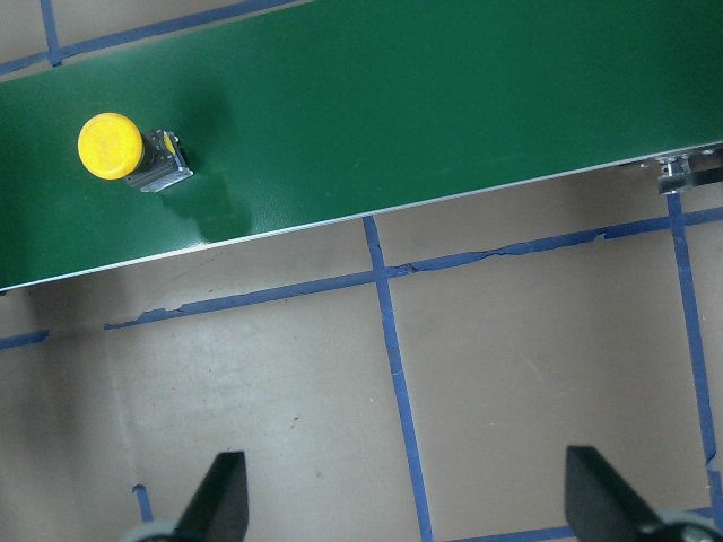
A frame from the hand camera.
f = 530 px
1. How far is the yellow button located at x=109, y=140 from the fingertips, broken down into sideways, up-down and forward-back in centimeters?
15.9 centimeters to the left, 11.6 centimeters up, 15.5 centimeters forward
